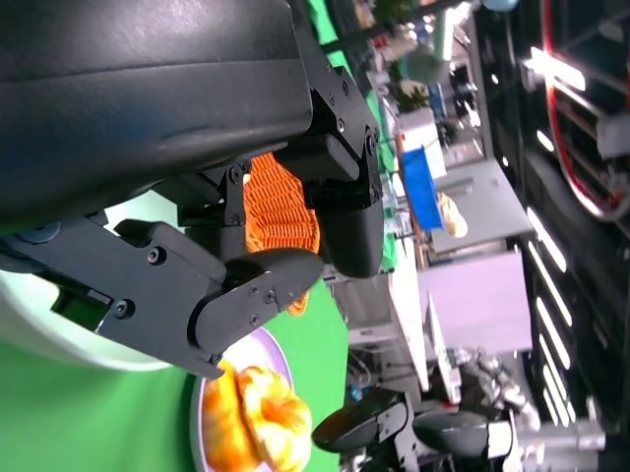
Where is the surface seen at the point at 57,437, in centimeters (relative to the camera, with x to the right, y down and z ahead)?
(-17.2, 13.0, 24.9)

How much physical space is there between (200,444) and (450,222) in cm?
112.7

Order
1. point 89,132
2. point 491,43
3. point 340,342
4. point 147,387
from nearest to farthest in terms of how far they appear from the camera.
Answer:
point 89,132
point 147,387
point 340,342
point 491,43

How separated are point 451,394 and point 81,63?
3.154m

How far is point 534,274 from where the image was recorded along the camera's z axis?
5.088 m

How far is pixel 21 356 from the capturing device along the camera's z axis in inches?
9.40

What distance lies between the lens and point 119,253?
3.00 inches

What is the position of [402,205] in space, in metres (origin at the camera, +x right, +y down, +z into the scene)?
(0.243, -0.097, 1.178)

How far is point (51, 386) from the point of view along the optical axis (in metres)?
0.252

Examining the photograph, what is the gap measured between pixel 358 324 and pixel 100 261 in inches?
60.08

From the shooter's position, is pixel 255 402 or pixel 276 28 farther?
pixel 255 402

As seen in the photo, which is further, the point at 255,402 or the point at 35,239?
the point at 255,402

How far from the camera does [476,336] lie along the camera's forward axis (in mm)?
4430

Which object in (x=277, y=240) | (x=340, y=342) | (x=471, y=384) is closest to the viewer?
(x=277, y=240)

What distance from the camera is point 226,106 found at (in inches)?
2.76

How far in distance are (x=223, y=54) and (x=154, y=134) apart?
0.021 metres

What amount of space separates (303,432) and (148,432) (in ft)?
0.461

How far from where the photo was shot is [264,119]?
7.8cm

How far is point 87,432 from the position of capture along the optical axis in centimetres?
26.8

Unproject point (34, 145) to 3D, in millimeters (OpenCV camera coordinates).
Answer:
(-37, -12, 50)

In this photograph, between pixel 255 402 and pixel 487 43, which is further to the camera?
pixel 487 43

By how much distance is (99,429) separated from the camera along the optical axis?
0.277m

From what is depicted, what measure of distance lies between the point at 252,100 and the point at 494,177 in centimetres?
166.5
